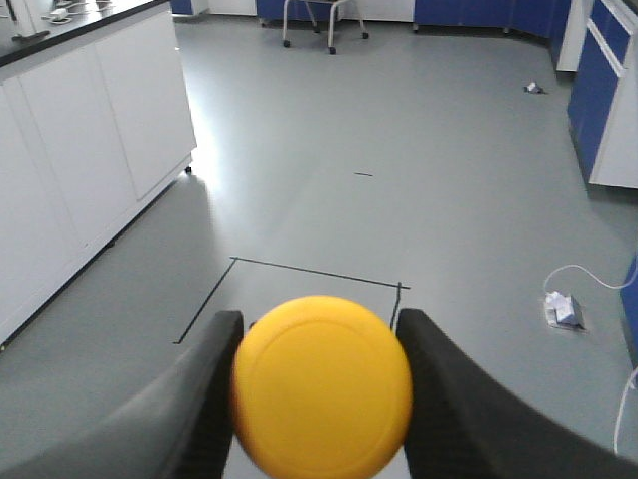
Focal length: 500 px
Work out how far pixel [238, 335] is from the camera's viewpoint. The depth is 0.108 m.
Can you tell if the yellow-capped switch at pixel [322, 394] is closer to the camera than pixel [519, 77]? yes
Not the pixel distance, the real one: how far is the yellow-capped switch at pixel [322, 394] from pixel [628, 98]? I get 2.106 m.
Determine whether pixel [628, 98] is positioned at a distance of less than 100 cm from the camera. no
